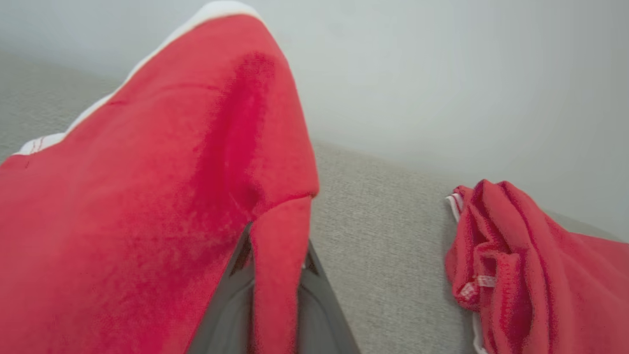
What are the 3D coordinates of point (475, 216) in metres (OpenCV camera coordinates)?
(0.108, 0.027, 0.218)

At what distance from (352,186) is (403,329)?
116mm

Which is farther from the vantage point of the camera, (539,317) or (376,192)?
(376,192)

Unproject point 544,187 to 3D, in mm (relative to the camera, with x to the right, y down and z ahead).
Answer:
(299, 14, 433)

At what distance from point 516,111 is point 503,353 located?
318 mm

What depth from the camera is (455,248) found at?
211 mm

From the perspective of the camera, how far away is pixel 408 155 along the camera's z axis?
439 mm

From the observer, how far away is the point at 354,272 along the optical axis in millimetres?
185

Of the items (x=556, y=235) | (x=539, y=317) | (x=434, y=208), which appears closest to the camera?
(x=539, y=317)

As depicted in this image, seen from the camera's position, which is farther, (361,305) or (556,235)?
(556,235)

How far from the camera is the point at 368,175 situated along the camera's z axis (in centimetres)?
27.1

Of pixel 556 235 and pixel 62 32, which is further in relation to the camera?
pixel 62 32

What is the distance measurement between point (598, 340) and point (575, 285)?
3.0 centimetres

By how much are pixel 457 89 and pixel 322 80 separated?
153 mm

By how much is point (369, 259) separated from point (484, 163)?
0.303 meters

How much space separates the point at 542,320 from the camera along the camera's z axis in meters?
0.143

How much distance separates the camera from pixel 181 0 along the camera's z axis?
1.212 ft

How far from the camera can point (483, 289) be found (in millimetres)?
174

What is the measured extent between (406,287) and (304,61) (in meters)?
0.292

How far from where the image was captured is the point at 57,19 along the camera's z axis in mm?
401

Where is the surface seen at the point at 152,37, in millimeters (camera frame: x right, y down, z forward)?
(-203, -175, 398)

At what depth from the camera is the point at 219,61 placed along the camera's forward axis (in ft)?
0.358

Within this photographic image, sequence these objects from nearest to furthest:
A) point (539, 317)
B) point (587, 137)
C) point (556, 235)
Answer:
point (539, 317) < point (556, 235) < point (587, 137)
